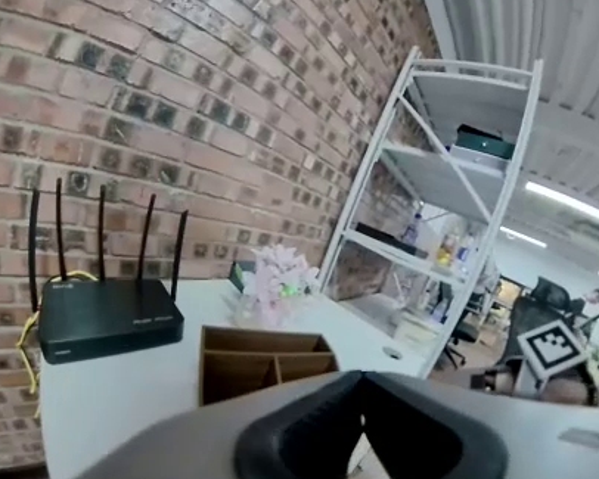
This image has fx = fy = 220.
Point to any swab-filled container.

no swab-filled container in this image

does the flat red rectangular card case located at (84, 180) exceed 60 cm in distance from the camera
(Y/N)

no flat red rectangular card case in view

Give the depth of the container located at (263, 357) relative to the camera.

27 cm

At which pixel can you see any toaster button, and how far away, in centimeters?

not in the image

